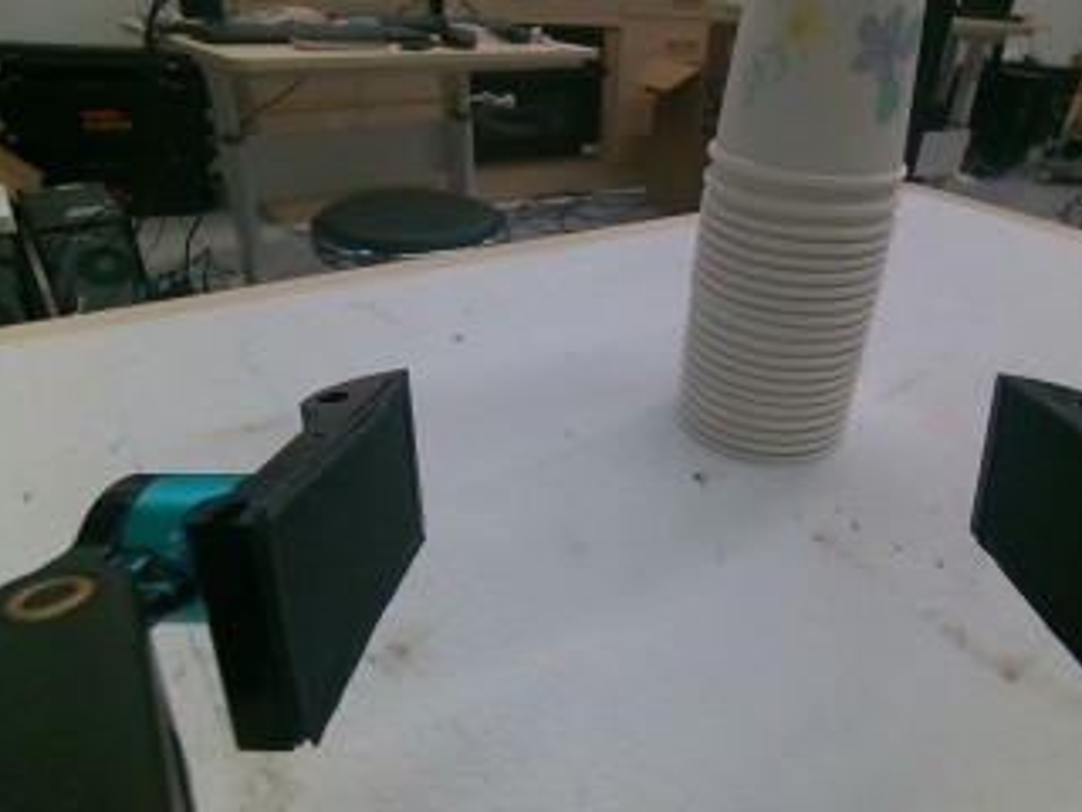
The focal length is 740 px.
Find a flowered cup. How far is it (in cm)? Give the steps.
Position in the image: (823, 55)
Edge pixels: (732, 70), (910, 93)
Size in the image = sqrt((910 - 732)^2 + (93 - 70)^2) = 179 px
Real size: about 5.8 cm
Depth = focal length * real size / size in the image = 740 * 5.8 / 179 = 24.0 cm
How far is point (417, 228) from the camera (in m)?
1.15
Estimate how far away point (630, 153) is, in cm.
294.2
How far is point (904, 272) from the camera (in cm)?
49.8
